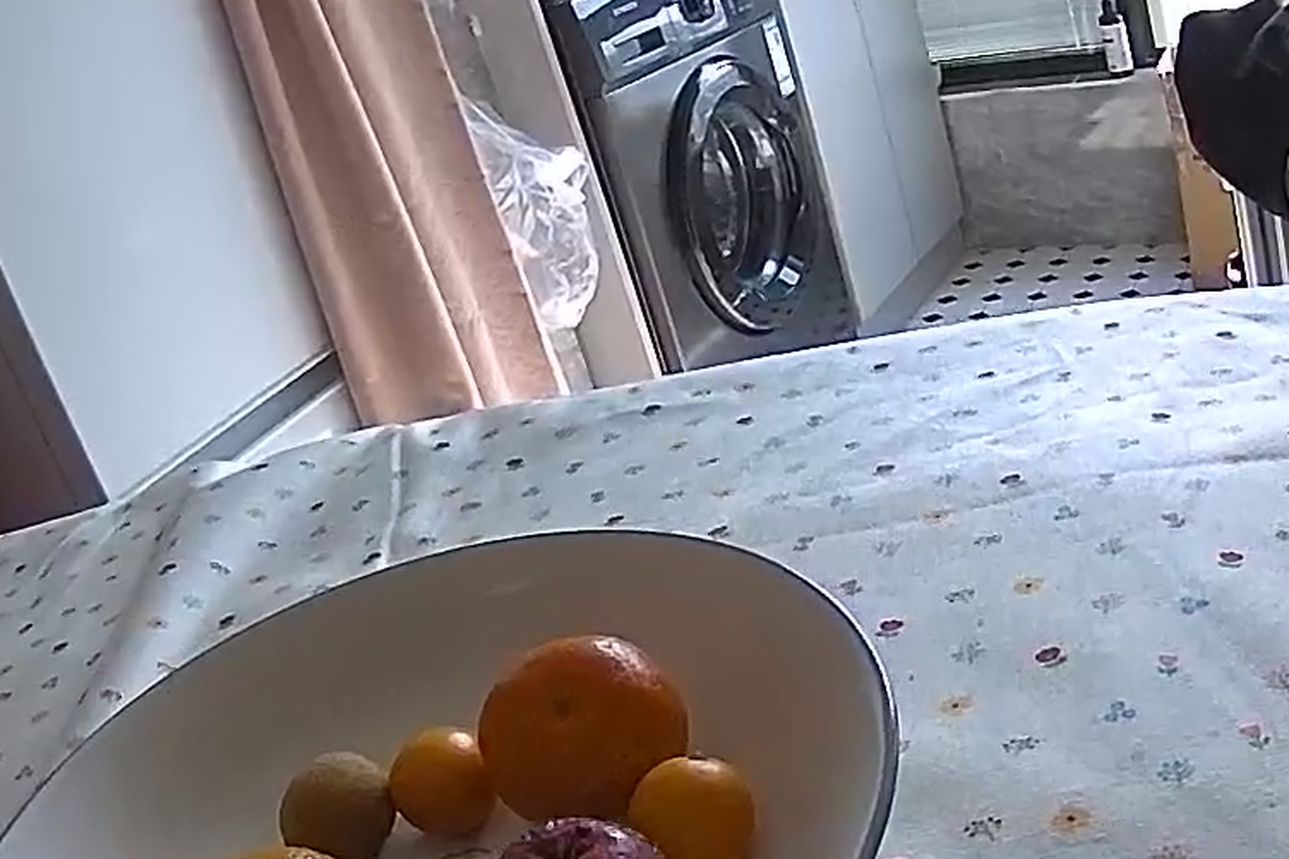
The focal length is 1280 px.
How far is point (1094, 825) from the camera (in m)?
0.232
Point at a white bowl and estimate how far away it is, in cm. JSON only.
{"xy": [182, 782], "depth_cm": 30.6}
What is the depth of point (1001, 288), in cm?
244.6
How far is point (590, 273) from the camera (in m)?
1.577
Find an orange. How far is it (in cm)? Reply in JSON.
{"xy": [581, 719], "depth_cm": 25.5}
